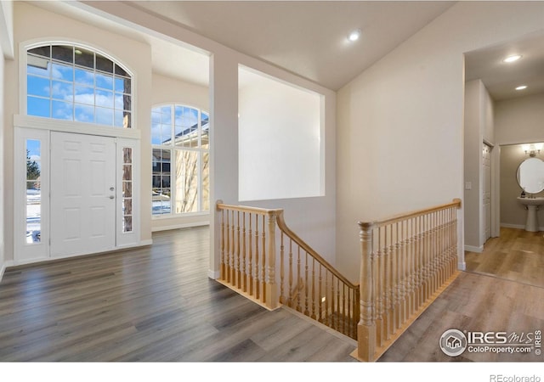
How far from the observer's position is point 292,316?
242 centimetres

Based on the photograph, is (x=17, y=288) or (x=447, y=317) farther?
(x=17, y=288)

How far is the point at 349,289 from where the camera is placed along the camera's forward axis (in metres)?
4.36

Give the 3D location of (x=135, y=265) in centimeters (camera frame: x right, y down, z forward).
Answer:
(-197, 107, 380)

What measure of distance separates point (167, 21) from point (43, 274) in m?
3.46

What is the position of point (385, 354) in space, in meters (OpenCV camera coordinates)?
(0.84, 1.21, 1.95)

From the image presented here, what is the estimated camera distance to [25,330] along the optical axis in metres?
2.11

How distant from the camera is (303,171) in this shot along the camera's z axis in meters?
5.73

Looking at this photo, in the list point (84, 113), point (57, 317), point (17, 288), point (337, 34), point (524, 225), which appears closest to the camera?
point (57, 317)

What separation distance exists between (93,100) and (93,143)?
0.77 metres

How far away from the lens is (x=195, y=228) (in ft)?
22.3

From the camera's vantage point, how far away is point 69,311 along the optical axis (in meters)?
2.45

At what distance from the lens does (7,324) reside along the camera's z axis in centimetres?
220

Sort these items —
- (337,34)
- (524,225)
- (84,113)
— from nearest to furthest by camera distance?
(337,34) < (84,113) < (524,225)

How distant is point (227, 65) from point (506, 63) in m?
4.22

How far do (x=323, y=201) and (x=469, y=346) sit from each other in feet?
10.3

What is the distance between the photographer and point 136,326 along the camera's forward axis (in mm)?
2205

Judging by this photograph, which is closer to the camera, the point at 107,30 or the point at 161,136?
the point at 107,30

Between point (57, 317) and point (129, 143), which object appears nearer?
point (57, 317)

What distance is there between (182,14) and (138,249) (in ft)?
12.2

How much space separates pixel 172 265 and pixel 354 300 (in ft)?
9.48

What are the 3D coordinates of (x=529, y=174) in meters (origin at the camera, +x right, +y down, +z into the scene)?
(5.90, -0.38, 6.02)

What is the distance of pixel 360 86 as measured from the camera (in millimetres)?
4746
